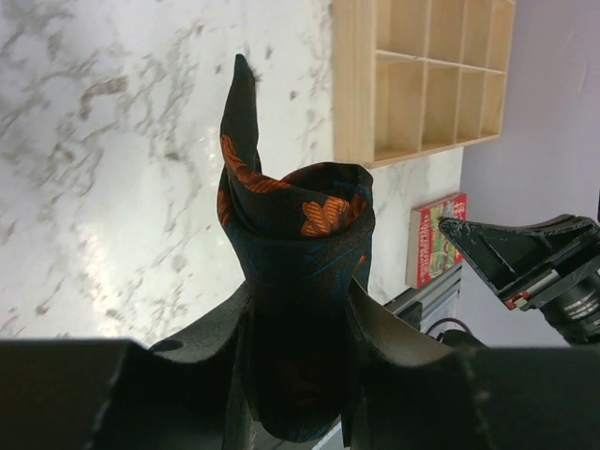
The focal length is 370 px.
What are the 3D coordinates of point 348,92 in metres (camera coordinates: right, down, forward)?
(0.044, -0.138, 0.378)

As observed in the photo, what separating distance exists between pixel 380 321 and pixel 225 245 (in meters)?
0.253

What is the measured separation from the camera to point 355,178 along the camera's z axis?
0.121 m

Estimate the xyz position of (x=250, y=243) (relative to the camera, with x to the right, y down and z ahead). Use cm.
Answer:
(-1.4, 0.4, 9.7)

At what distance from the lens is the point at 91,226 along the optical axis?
240mm

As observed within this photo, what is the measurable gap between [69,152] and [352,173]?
7.53 inches

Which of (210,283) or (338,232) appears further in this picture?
(210,283)

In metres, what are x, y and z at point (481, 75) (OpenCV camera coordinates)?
(0.279, -0.239, 0.577)

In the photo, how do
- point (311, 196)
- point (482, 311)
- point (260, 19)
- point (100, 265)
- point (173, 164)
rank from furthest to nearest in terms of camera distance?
point (482, 311) > point (260, 19) > point (173, 164) > point (100, 265) > point (311, 196)

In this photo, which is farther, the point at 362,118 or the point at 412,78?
the point at 412,78

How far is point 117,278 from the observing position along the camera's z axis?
259 mm

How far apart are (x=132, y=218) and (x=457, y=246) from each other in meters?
0.281

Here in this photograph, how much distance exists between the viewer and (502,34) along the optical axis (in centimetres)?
63.2

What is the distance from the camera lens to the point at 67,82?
8.47 inches

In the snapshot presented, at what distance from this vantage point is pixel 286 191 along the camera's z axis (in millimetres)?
94

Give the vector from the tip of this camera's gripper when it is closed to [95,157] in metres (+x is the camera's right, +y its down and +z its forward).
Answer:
(-0.133, -0.063, 0.085)

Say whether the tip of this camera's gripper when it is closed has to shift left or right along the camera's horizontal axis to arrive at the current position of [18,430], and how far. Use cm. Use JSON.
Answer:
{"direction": "left", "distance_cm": 2.1}

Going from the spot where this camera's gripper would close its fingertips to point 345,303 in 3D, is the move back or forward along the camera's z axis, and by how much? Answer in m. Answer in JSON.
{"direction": "back", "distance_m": 0.046}

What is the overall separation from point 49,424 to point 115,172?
0.807 ft

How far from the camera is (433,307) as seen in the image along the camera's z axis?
72.4 cm

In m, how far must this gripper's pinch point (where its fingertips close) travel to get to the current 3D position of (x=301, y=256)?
0.055

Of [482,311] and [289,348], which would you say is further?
[482,311]

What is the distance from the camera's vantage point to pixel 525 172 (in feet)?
2.254

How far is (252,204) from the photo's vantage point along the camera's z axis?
0.098 meters

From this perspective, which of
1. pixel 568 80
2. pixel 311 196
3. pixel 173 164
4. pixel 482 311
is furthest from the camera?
pixel 482 311

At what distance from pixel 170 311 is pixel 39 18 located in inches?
8.26
